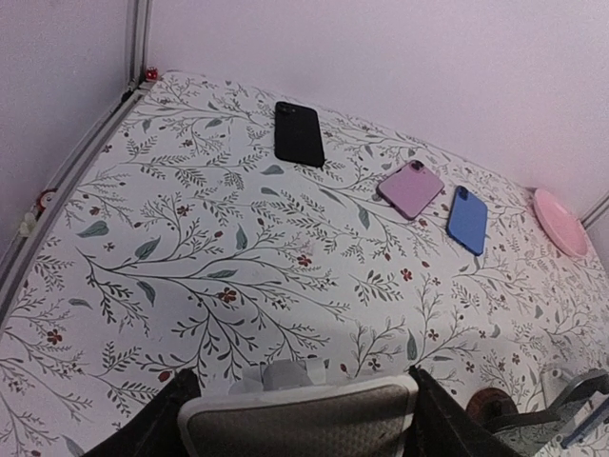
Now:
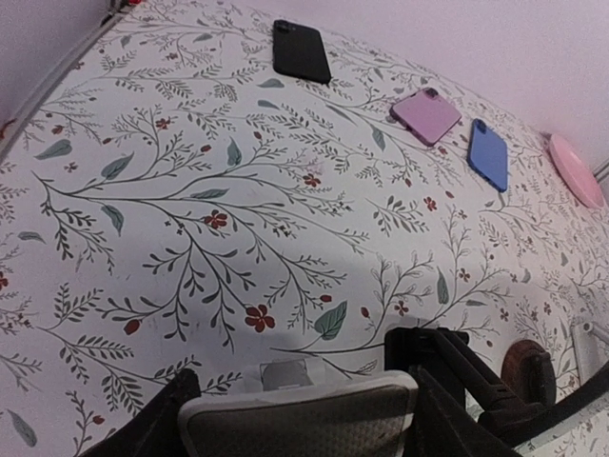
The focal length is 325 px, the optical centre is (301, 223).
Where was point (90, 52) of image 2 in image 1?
[117, 135]
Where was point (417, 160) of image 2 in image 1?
[397, 235]
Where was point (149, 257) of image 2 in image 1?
[177, 324]
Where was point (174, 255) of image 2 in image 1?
[195, 323]
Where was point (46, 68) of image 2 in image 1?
[75, 141]
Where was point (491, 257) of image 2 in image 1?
[461, 317]
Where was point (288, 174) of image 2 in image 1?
[285, 256]
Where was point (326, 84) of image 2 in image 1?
[320, 167]
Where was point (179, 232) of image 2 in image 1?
[199, 305]
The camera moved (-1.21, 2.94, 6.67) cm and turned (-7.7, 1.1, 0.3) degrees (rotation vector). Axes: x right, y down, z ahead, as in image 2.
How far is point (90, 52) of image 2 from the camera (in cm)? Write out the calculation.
Same point in image 1: (117, 135)
Lens distortion: too large to triangulate
Depth ~ 27.5 cm
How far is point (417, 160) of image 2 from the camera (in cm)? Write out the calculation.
Same point in image 1: (397, 235)
Lens distortion: too large to triangulate
Depth ~ 34.1 cm
